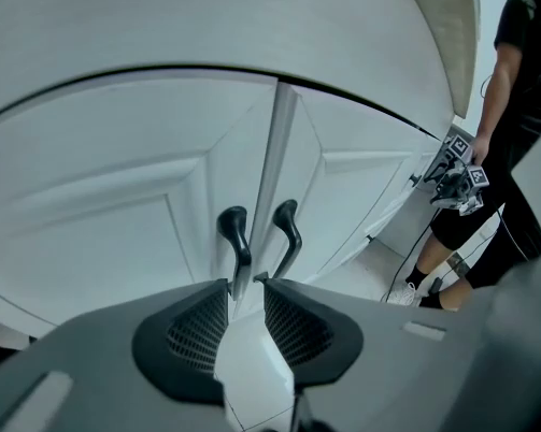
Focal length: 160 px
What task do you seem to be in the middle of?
Opening a cabinet
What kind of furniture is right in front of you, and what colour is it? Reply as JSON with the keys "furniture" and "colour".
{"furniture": "cabinet", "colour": "white"}
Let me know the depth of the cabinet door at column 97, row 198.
5.9 centimetres.
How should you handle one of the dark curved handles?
Grip it firmly and pull gently
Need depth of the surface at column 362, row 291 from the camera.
69.9 centimetres.
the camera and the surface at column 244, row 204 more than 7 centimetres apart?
Yes
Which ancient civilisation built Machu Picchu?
The Inca
